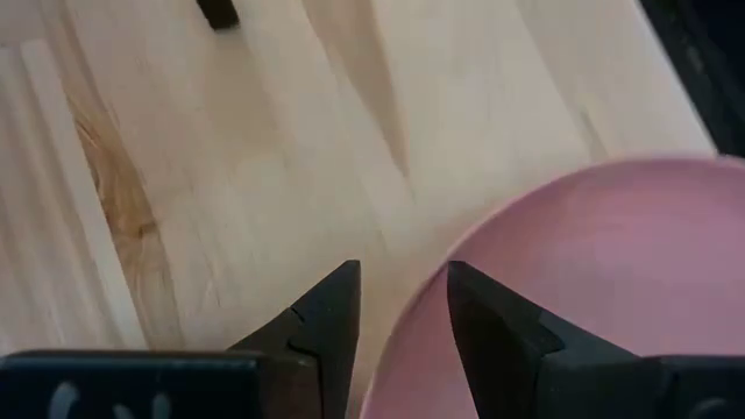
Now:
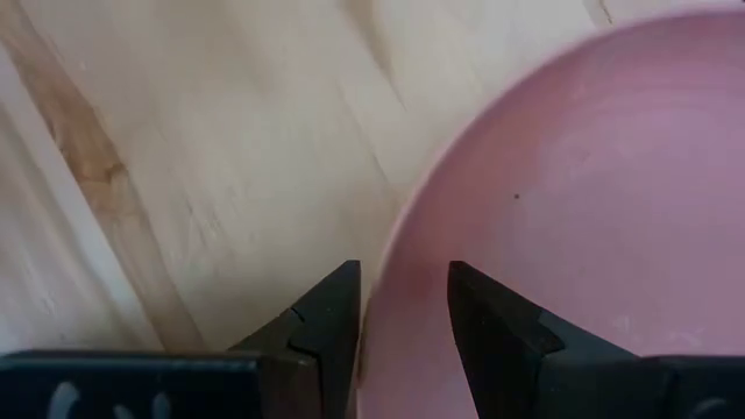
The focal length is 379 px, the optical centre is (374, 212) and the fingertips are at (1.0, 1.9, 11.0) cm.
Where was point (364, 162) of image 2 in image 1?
[374, 245]
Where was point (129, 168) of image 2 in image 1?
[161, 225]
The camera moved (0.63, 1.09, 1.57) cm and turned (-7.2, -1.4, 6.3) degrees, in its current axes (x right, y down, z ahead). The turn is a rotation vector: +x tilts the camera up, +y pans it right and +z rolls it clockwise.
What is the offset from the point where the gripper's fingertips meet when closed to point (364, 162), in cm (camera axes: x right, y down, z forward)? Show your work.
In image 1: (374, 245)
Lens distortion: small
With the camera's turn undone = (374, 245) rotated by (7.2, 1.4, -6.3) degrees = (384, 197)
Shift in y = 197 - 162 = 35 px
Pixels from centre = 197 - 212 = -15 px
Depth = (focal length * move down - pixels from centre * move ahead) / shift = (379 * 1.09 - (-15) * 1.57) / 35 = (413.11 - (-23.55)) / 35 = 436.66 / 35 = 12.5 cm
Right of the camera = (x - centre x) * depth / focal length = (364 - 374) * 12.5 / 379 = -0.3 cm
Down from the camera = (y - centre y) * depth / focal length = (162 - 212) * 12.5 / 379 = -1.6 cm
From the fingertips = (right, down, depth) - fingertips = (-0.3, -1.6, 12.5) - (1.0, 1.9, 11.0) = (-1.3, -3.5, 1.5) cm
If I closed now, would that point be between the fingertips? no
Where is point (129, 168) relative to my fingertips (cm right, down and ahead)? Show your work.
In image 1: (161, 225)
Lens distortion: small
With the camera's turn undone = (161, 225) rotated by (7.2, 1.4, -6.3) degrees = (173, 200)
Shift in x = 173 - 129 = 44 px
Pixels from centre = 173 - 374 = -201 px
Depth = (focal length * move right - pixels from centre * move ahead) / shift = (379 * 0.63 - (-201) * 1.57) / 44 = (238.77 - (-315.57)) / 44 = 554.34 / 44 = 12.6 cm
Right of the camera ~ -8.3 cm
Down from the camera ~ -1.5 cm
From the fingertips = (right, down, depth) - fingertips = (-8.3, -1.5, 12.6) - (1.0, 1.9, 11.0) = (-9.3, -3.4, 1.6) cm
If I closed now, would that point be between the fingertips? no
